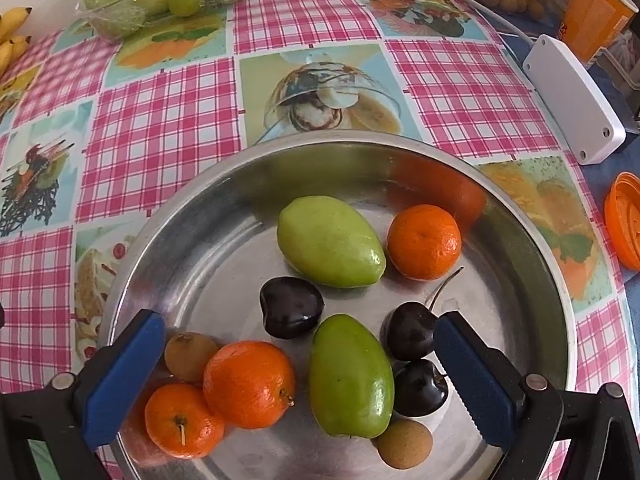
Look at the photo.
(1) Suppose the robot wants the steel bowl located at (200,260) to leave its view as fast as possible. Should it rotate the camera left or right?
Solution: right
(2) With pixel columns counted from the left edge, is the centre column minus the steel bowl located at (200,260)'s column negative or positive?
Solution: positive
